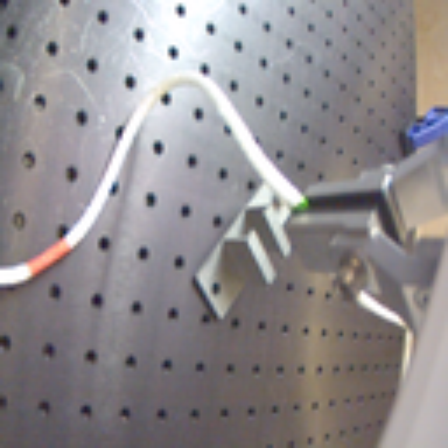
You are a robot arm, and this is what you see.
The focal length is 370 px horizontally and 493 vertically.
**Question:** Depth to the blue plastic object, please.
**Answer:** Approximately 0.387m.

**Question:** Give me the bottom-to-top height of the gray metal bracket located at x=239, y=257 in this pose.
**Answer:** I'd say 0.029m.

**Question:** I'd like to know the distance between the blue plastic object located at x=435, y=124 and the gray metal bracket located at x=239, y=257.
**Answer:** Around 0.304m, point to point.

